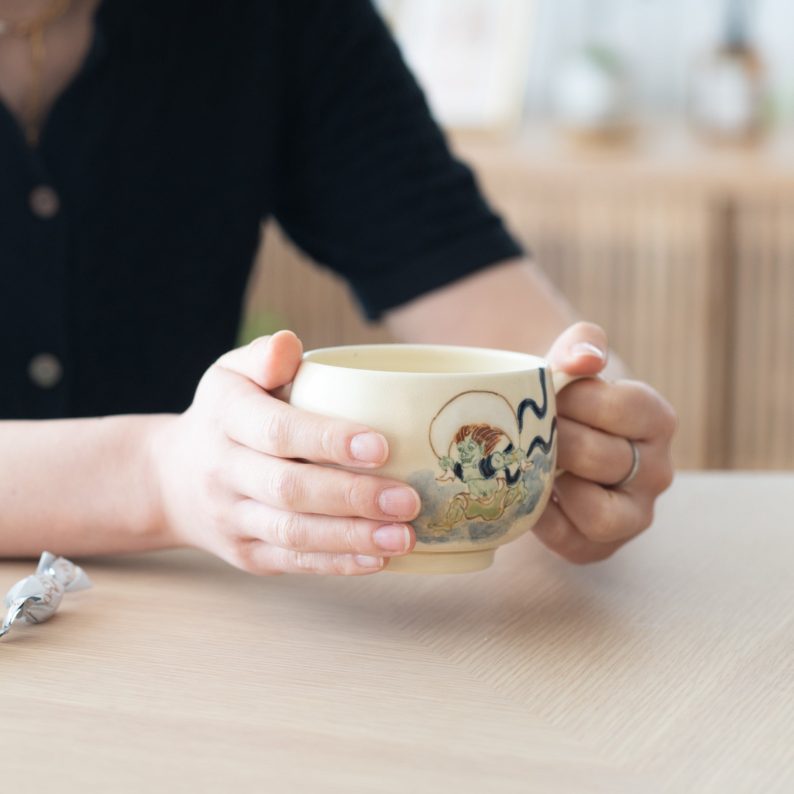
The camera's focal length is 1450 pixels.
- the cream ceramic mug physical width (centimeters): 9.6
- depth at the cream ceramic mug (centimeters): 51.9
